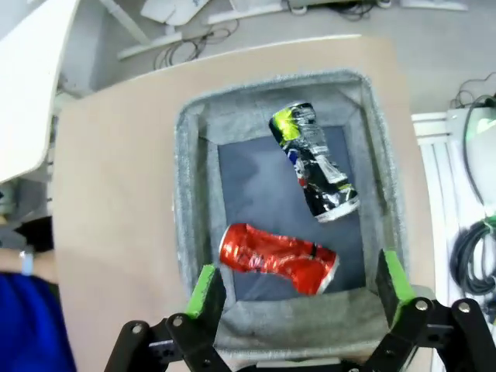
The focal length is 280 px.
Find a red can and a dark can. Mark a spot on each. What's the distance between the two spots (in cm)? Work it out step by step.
Red can: pixel (249, 248), depth ~ 29.0 cm
Dark can: pixel (331, 198), depth ~ 27.9 cm
Offset across the image ~ 9.9 cm
Depth offset = 29.0 - 27.9 = 1.1 cm
Total distance = sqrt(offset across the image**2 + depth offset**2) = sqrt(9.9**2 + 1.1**2) = 10.0 cm
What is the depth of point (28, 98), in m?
0.495
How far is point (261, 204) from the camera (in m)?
0.341
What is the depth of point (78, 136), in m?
0.431
